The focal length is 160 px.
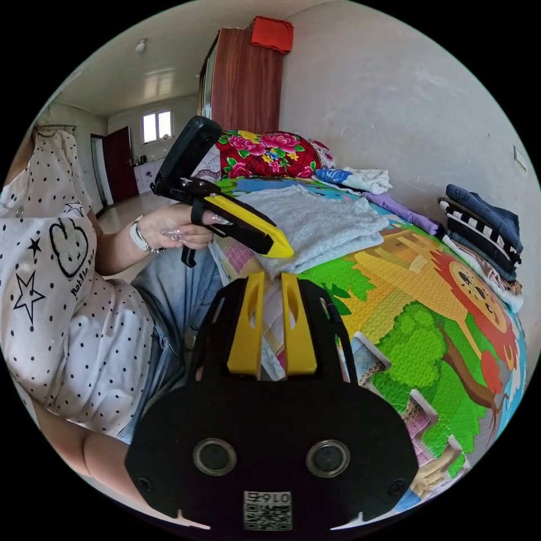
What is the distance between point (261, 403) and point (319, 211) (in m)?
0.413

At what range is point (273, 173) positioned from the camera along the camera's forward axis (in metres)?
1.017

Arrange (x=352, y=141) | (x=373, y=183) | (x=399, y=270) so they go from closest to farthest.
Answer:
(x=399, y=270), (x=373, y=183), (x=352, y=141)

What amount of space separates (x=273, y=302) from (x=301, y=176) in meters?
1.248

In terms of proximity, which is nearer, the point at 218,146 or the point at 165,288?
the point at 165,288

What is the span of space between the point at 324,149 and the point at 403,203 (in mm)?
876

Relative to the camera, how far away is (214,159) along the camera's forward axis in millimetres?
810

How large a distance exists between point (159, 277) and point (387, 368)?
64.7cm

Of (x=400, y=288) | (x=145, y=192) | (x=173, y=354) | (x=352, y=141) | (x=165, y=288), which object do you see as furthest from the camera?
(x=145, y=192)

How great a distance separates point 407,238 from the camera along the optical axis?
42.9 centimetres

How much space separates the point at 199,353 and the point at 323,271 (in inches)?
9.91

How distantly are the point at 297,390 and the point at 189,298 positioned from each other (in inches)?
23.40

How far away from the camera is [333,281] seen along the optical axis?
25.7 cm

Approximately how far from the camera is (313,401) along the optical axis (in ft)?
0.141

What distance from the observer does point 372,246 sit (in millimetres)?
339

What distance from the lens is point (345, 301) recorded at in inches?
8.75

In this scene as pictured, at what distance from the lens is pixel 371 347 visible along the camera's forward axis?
16.8 cm

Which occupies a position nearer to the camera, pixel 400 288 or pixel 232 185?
pixel 400 288

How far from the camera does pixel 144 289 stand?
43.8cm

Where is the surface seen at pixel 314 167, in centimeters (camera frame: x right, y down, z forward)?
(35.6, -92.5, 114.2)

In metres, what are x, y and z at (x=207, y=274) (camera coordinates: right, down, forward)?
(-0.282, -0.007, 0.655)

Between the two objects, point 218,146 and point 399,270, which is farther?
point 218,146

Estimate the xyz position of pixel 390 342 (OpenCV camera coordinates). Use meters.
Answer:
(0.150, 0.084, 0.160)
